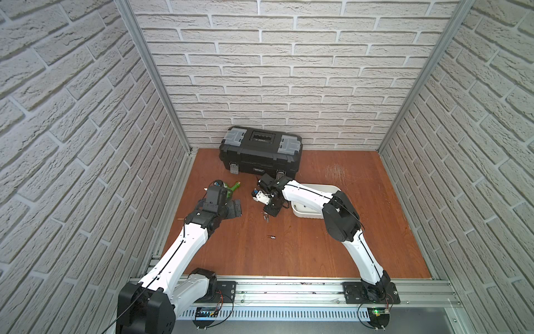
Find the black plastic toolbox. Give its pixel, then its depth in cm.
(251, 150), 98.5 cm
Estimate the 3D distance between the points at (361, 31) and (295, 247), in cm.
90.9
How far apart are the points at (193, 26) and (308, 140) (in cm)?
77.0
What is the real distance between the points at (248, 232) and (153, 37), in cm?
88.8
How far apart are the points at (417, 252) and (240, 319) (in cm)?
75.7
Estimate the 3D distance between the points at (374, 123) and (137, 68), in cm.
115.8
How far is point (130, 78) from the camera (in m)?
0.766
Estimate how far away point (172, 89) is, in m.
0.966
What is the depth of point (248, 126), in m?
1.133
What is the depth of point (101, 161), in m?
0.633
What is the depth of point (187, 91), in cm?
97.5
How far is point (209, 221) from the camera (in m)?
0.565
